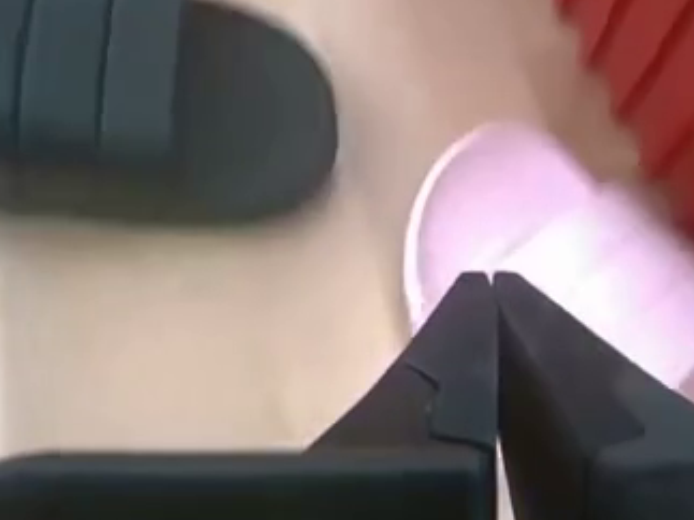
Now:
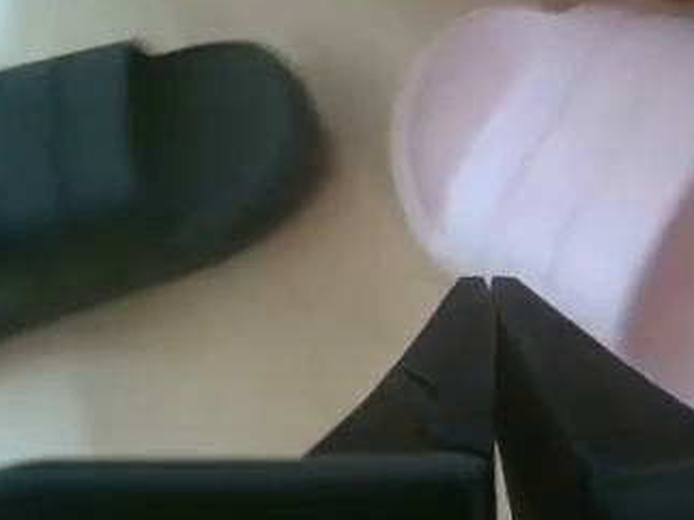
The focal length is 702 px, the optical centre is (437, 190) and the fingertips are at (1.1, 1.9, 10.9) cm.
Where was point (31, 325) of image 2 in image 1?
out of view
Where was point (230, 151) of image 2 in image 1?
[257, 143]
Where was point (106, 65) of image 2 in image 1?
[166, 4]
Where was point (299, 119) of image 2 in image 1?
[330, 143]
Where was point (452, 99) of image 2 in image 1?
[473, 201]
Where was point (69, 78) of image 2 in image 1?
out of view
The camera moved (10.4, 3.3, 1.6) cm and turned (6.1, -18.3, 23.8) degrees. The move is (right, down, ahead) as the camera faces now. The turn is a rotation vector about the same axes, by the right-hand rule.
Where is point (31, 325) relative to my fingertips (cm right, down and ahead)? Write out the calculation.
Match in image 1: out of view, so can't triangulate
Depth: about 28.6 cm
Right of the camera: about -16.7 cm
Down from the camera: about 5.6 cm
Offset = (right, down, depth) - fingertips = (-16.7, 5.6, 28.6) - (1.1, 1.9, 10.9) = (-17.8, 3.7, 17.7) cm
Between the fingers? no
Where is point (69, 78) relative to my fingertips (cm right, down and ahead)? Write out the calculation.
Match in image 1: out of view, so can't triangulate
Depth: about 26.7 cm
Right of the camera = (x - centre x) * depth / focal length = (69 - 437) * 26.7 / 702 = -14.0 cm
Down from the camera = (y - centre y) * depth / focal length = (78 - 190) * 26.7 / 702 = -4.3 cm
Offset = (right, down, depth) - fingertips = (-14.0, -4.3, 26.7) - (1.1, 1.9, 10.9) = (-15.1, -6.2, 15.8) cm
Between the fingers? no
